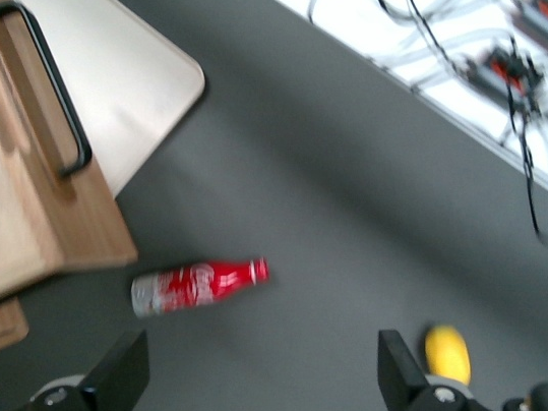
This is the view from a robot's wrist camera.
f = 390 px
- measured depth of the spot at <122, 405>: 12.2 centimetres
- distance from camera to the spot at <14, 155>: 29.8 centimetres
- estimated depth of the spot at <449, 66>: 58.8 centimetres
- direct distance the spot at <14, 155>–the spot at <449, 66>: 57.5 centimetres
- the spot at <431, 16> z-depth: 59.4 centimetres
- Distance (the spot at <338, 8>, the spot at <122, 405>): 62.4 centimetres
